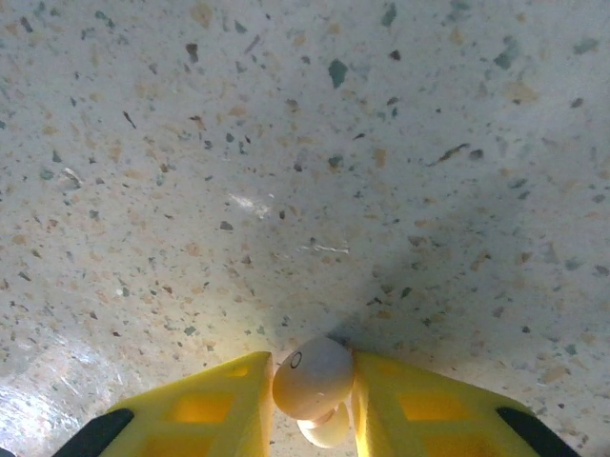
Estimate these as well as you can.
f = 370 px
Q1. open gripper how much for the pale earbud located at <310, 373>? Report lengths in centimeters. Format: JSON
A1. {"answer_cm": 1.8}

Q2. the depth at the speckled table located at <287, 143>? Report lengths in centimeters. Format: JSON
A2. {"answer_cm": 7.3}

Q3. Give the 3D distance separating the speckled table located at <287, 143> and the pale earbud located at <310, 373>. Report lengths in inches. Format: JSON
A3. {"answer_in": 1.9}

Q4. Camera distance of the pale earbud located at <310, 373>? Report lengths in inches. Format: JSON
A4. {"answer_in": 3.2}

